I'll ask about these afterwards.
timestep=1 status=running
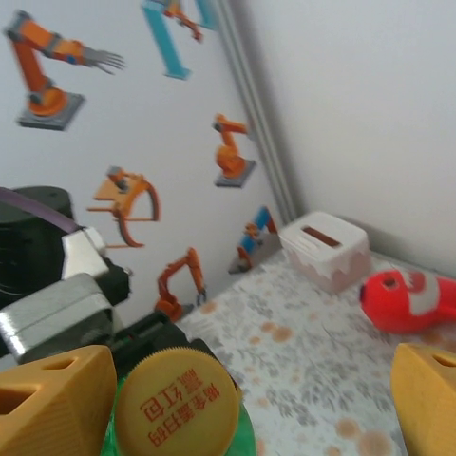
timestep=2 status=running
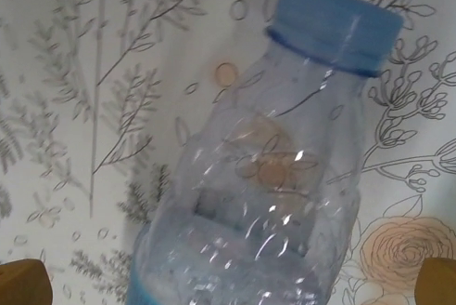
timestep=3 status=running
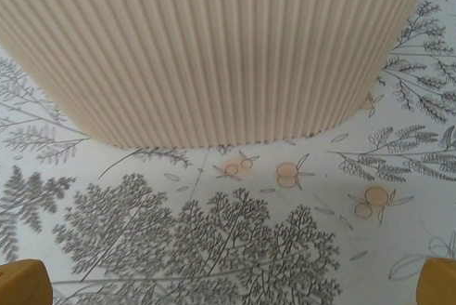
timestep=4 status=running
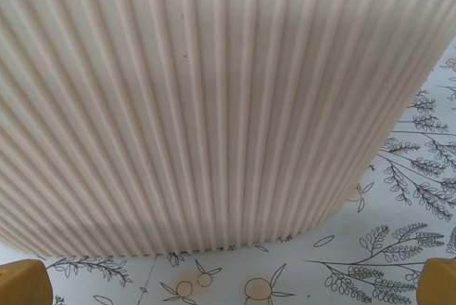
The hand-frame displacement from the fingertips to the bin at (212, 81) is 0.5 cm to the left, 4.8 cm up and 1.2 cm forward.
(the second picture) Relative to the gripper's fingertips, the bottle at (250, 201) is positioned 0.6 cm to the right, 0.0 cm up and 3.4 cm forward.
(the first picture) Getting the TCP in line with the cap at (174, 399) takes 1.9 cm to the left and 0.3 cm down.
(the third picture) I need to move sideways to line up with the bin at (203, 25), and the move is 1.1 cm to the left.
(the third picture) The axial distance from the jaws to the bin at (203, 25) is 6.6 cm.
